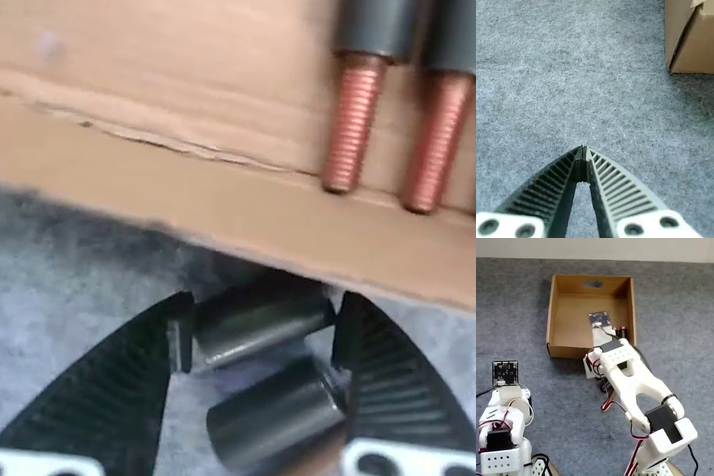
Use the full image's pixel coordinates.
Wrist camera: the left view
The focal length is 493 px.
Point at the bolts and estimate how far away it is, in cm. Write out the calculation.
Pixel: (438, 155)
Opposite edges: (416, 211), (457, 74)
Span in the image = √((457 - 416)² + (211 - 74)²) = 143 px
Real span ≈ 3.3 cm
Distance = focal length × real span / span in the image = 493 × 3.3 / 143 = 11.4 cm
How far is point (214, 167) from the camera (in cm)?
12.2
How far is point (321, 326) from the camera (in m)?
0.131
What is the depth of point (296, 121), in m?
0.127
